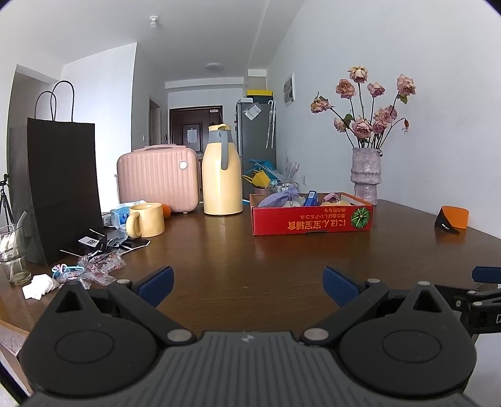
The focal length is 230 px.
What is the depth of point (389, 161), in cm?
98.2
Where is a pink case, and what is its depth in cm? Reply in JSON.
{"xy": [152, 174], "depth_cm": 76.2}
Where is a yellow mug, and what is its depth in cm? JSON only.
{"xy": [145, 221], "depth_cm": 55.9}
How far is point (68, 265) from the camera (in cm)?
36.6
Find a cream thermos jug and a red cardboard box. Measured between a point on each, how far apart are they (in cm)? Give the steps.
Cream thermos jug: at (221, 168), depth ≈ 75.2 cm
Red cardboard box: at (296, 219), depth ≈ 56.2 cm
Gap across the image ≈ 25.8 cm
Depth gap = 75.2 - 56.2 = 19.0 cm
Straight-line distance = √(gap across the image² + depth gap²) = √(25.8² + 19.0²) = 32.0 cm
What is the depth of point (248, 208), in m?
0.888
